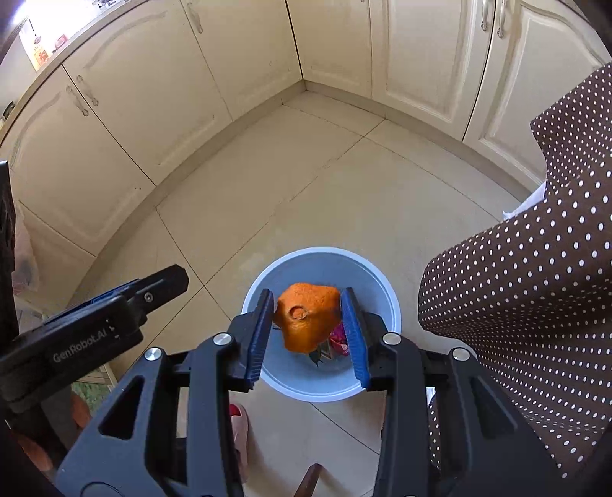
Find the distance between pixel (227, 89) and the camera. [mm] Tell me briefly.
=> The range from the camera to pixel (227, 89) is 776 mm.
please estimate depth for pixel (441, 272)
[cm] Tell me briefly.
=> The z-distance from the camera to pixel (441, 272) is 25.7 cm.
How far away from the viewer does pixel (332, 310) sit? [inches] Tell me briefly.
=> In camera coordinates, pixel (332, 310) has a depth of 4.5 in.
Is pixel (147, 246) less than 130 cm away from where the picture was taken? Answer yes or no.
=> Yes.
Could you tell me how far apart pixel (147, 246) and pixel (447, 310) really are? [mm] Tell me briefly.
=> Taking depth into account, pixel (147, 246) and pixel (447, 310) are 976 mm apart.
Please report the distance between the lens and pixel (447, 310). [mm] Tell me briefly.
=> The distance between the lens and pixel (447, 310) is 242 mm.
